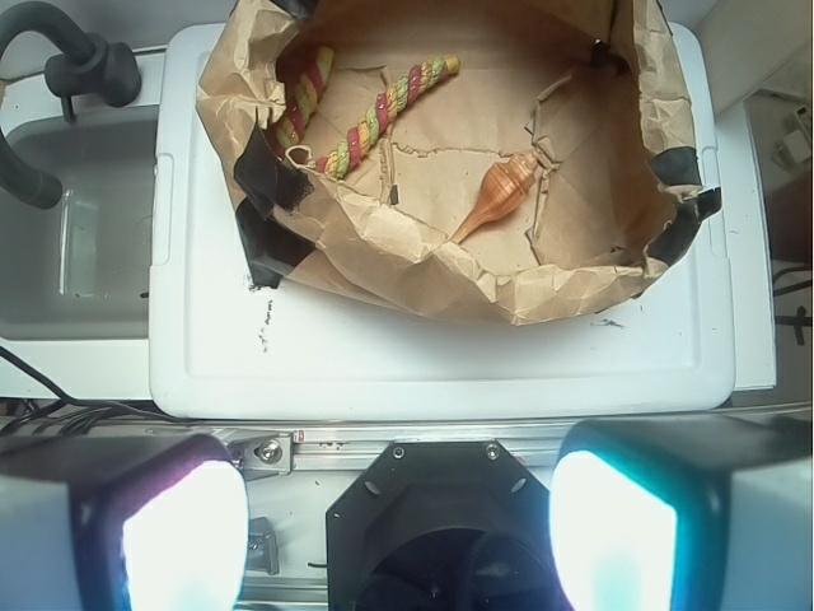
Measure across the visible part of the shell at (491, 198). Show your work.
Actual span ≈ 2.6 cm
Edges: (479, 191), (512, 210)
Apparent span = √((512 − 479)² + (210 − 191)²) = 38 px
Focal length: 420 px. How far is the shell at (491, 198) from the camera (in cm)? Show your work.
Depth = focal length × actual span / apparent span = 420 × 2.6 / 38 = 28.7 cm
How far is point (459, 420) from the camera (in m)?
0.28
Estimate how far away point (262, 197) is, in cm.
19.3
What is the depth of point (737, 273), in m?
0.28
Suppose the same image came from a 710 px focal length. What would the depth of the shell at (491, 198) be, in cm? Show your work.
Depth = focal length × actual span / apparent span = 710 × 2.6 / 38 = 48.6 cm
